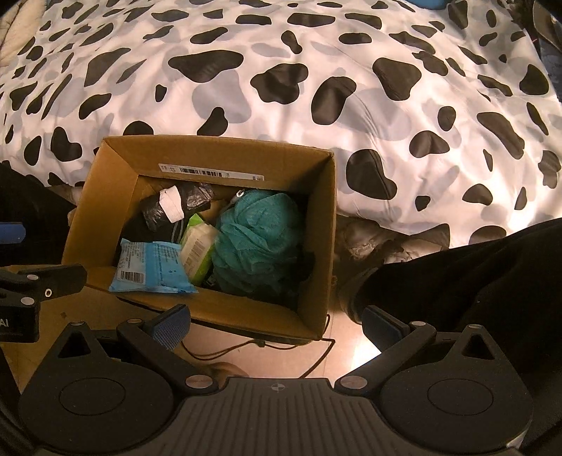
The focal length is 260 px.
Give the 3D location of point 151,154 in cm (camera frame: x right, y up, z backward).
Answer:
(-14.6, 10.5, -26.8)

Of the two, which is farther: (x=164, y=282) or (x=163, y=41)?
(x=163, y=41)

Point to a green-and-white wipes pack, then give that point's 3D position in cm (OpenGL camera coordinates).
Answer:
(198, 246), at (-9.8, -0.2, -31.7)

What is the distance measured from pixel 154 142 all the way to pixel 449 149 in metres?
0.355

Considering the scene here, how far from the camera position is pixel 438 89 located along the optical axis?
0.930ft

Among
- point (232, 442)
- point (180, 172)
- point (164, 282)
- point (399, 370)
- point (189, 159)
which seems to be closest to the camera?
point (232, 442)

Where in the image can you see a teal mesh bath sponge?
(260, 235)

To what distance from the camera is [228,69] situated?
0.288 meters

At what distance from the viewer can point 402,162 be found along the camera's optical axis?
0.283m

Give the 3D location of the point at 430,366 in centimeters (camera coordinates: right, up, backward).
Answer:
(4.1, -3.3, -5.7)

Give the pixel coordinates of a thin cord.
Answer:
[282, 348]

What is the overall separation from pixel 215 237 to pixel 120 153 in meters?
0.163

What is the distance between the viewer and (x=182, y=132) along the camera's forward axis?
0.936 ft

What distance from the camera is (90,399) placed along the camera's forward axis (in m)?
0.040

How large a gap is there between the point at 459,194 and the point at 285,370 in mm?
509

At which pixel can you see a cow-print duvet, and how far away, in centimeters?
[316,88], 27.9 centimeters

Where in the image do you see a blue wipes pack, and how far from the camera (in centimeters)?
[151,268], 24.2 centimeters

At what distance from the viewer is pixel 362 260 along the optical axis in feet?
1.916

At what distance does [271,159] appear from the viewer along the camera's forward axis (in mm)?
253

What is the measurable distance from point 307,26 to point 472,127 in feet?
0.984

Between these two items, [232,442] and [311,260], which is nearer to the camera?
[232,442]

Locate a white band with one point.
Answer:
[172,205]

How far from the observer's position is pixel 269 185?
11.81 inches
